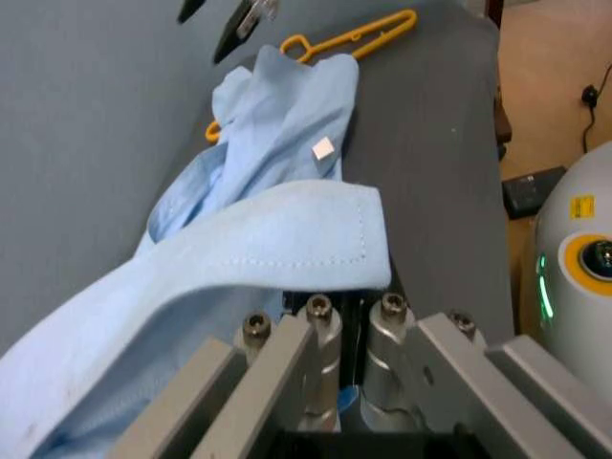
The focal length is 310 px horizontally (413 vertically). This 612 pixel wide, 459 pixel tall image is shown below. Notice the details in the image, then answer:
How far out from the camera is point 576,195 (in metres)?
0.489

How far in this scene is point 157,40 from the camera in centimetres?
65.7

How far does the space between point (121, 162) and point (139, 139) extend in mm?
54

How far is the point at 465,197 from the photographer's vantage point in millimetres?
368

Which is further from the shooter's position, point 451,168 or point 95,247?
point 95,247

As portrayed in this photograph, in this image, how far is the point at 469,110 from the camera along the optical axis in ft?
1.439

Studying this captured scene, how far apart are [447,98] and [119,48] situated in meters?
0.584

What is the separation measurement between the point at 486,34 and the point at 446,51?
7.3cm

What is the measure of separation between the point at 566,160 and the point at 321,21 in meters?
0.648

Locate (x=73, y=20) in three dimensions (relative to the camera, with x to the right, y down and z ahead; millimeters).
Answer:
(-382, -262, 511)

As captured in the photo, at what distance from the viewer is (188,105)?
2.415 ft

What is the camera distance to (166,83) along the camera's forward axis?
67.8cm

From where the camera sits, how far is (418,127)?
1.447 feet

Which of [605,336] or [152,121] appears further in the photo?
[152,121]

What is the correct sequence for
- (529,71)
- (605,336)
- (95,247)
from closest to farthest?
(605,336) < (95,247) < (529,71)

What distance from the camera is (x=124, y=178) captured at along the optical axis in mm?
587

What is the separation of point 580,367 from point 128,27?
845mm

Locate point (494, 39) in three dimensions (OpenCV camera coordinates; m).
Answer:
(0.315, -0.235, 0.505)

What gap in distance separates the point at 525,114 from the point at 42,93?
3.541 feet

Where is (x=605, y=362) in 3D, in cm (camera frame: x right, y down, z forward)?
(37.2, 12.2, 37.8)

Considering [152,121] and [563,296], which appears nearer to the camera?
[563,296]

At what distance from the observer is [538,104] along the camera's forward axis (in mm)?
849

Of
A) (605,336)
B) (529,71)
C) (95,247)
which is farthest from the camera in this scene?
(529,71)
